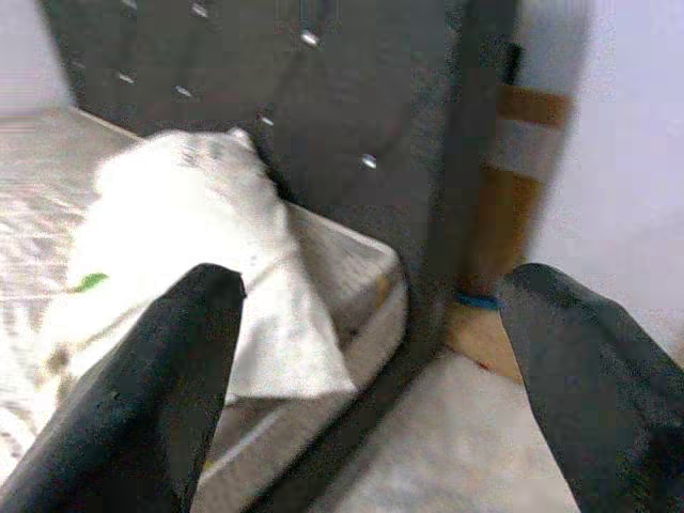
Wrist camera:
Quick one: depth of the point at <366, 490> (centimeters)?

82.5 centimeters

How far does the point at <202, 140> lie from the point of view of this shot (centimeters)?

77.1 centimeters

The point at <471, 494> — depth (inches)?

32.4 inches

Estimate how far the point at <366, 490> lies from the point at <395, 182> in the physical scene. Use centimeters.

57.8 centimeters

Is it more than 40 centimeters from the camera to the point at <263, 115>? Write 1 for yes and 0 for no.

1

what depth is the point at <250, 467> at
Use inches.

22.4 inches

